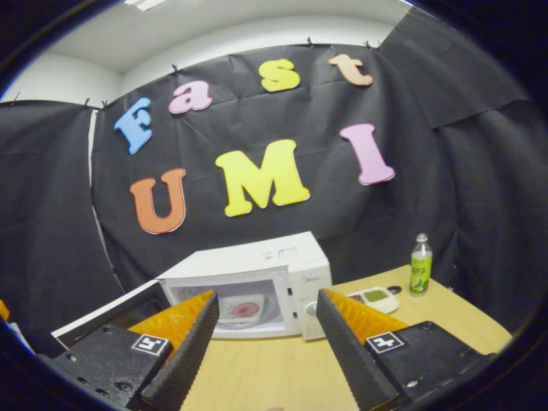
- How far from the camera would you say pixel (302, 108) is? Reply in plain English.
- Pixel (302, 108) sits about 783 millimeters away.
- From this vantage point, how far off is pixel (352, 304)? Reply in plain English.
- I'd estimate 110 millimeters.
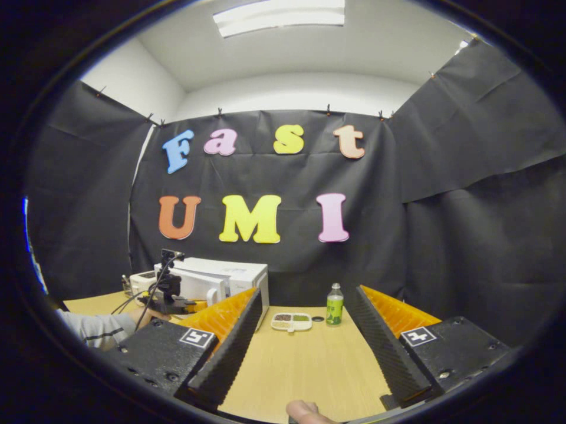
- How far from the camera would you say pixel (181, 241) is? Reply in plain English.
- Pixel (181, 241) sits about 1032 millimeters away.
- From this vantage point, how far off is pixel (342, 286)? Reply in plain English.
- I'd estimate 951 millimeters.
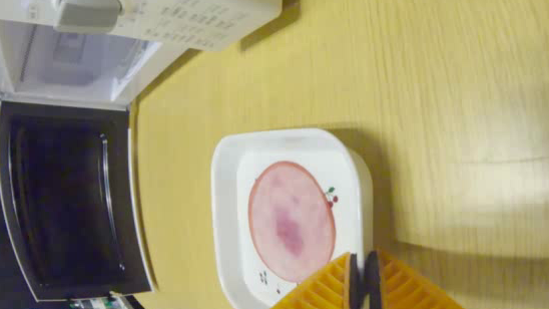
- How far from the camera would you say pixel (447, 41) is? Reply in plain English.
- Pixel (447, 41) sits about 135 millimeters away.
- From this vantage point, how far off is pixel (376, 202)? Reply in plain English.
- I'd estimate 166 millimeters.
